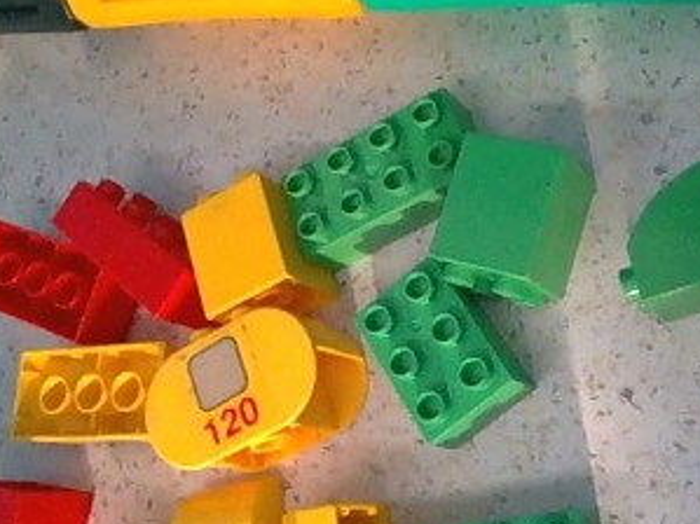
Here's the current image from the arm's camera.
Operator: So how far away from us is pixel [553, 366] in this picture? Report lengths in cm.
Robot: 26.7 centimetres.
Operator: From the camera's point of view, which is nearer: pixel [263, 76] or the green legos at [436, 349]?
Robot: The green legos at [436, 349].
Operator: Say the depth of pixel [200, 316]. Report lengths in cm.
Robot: 31.9 centimetres.
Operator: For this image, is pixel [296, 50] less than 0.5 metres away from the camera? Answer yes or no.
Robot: Yes.
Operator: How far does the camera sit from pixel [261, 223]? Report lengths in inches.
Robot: 11.6 inches.
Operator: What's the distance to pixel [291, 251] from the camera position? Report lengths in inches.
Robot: 11.5 inches.
